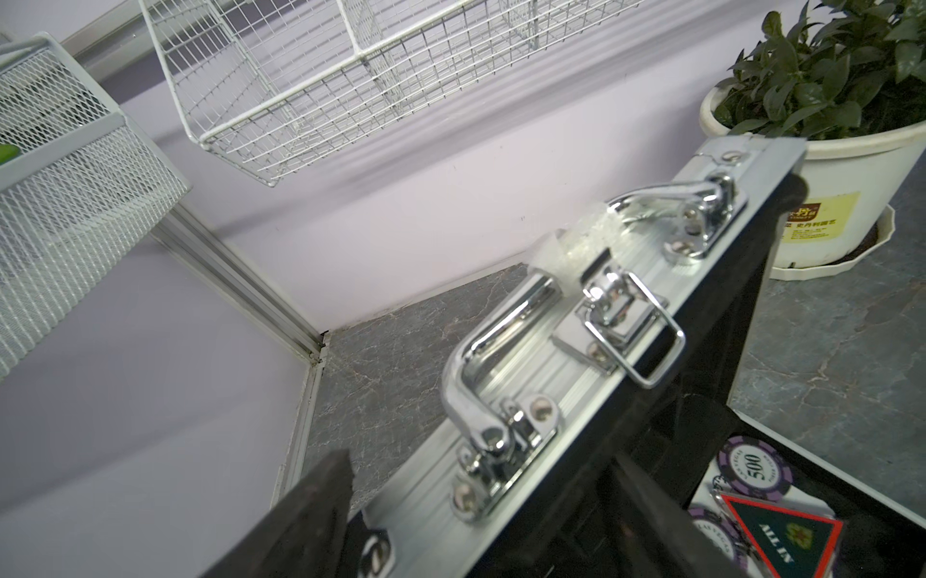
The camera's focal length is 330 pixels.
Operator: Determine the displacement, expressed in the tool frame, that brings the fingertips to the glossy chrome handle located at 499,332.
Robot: Move 0.008 m right, 0.039 m up and 0.009 m forward.
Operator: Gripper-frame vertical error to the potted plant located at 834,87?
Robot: The up/down move of the end effector in its own frame that lines it up with the potted plant located at 834,87 is 0.101 m up.
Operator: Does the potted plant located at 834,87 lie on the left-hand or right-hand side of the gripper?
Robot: Should be right.
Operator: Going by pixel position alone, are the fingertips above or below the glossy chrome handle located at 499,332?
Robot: In the photo, the fingertips are below the glossy chrome handle located at 499,332.
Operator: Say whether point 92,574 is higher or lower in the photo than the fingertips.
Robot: In the photo, point 92,574 appears lower than the fingertips.
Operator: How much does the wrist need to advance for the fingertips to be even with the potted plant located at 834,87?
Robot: About 0.194 m along the axis.
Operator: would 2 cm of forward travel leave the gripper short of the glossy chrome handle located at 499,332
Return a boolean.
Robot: False
